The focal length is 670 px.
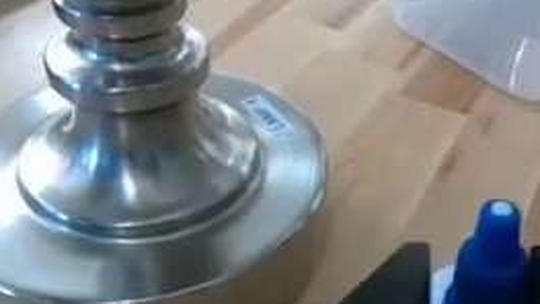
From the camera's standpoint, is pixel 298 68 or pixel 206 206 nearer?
pixel 206 206

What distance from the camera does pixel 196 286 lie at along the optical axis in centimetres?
20.8

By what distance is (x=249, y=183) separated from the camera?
24.0 cm

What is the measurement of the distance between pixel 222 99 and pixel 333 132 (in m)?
0.062

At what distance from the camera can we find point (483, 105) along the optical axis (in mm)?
332

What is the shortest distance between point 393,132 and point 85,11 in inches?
6.33

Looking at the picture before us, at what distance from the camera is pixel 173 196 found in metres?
0.228

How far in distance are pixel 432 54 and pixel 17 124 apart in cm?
21.7

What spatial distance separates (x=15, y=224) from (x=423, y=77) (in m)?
0.213

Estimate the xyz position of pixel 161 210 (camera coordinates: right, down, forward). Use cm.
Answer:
(-3.3, 1.9, 22.6)

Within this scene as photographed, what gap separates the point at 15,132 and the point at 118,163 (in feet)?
0.172

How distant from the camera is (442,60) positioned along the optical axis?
369 mm

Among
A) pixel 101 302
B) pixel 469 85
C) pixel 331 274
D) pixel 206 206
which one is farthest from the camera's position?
pixel 469 85

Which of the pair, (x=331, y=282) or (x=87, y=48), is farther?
(x=331, y=282)

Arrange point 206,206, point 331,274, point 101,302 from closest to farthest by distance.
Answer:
point 101,302 < point 206,206 < point 331,274

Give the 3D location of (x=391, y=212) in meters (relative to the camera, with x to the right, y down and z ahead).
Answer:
(0.051, 0.025, 0.274)

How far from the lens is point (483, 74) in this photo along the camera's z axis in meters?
0.350

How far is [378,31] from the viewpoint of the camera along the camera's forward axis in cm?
39.5

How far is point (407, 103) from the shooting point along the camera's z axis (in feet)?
1.100

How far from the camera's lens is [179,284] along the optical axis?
209 millimetres

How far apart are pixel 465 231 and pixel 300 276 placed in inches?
2.91

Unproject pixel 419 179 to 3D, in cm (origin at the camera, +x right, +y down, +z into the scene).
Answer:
(6.6, 1.2, 28.9)

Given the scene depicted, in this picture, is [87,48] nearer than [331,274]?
Yes
